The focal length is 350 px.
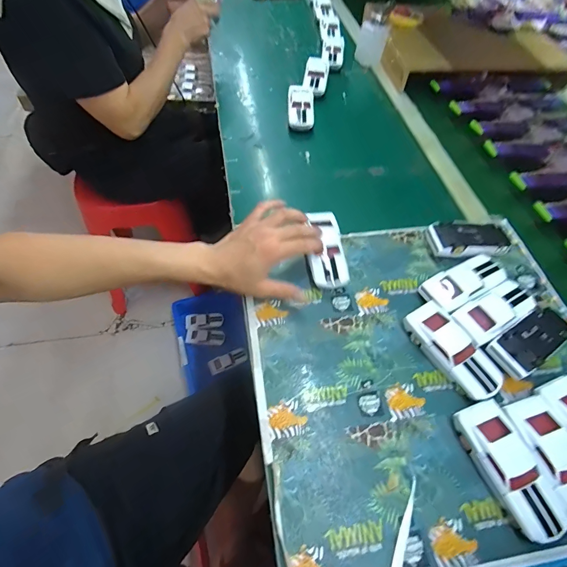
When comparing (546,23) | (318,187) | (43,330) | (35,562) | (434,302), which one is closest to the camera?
(35,562)

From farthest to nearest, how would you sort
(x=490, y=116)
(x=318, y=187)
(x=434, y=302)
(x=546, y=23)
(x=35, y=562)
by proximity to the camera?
(x=546, y=23), (x=490, y=116), (x=318, y=187), (x=434, y=302), (x=35, y=562)

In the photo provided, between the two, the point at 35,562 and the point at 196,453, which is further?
the point at 196,453

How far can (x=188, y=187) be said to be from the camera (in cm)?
99.0

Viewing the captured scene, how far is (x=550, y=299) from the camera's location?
509 millimetres

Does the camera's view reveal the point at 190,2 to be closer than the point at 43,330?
Yes

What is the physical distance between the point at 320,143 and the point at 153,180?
485 millimetres

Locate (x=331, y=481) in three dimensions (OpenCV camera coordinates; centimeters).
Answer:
(5.2, 21.2, 36.8)

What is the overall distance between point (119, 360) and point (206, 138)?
2.850ft

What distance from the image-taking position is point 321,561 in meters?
0.33

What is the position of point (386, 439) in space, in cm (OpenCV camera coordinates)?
(11.8, 17.9, 39.5)

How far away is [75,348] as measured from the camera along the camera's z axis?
1.25 meters

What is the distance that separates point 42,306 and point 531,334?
1378mm

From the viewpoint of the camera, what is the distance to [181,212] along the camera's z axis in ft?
3.41

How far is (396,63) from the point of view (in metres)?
0.80

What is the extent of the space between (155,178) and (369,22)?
0.65 metres

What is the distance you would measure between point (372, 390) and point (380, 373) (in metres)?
0.03

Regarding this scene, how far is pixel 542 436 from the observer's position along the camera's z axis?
37.3 cm

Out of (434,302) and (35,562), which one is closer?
(35,562)

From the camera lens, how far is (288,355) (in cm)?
44.7

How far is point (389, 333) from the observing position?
0.47 metres

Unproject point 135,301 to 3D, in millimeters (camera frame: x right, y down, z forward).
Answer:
(-558, 68, 1301)

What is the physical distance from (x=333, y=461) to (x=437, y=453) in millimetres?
120
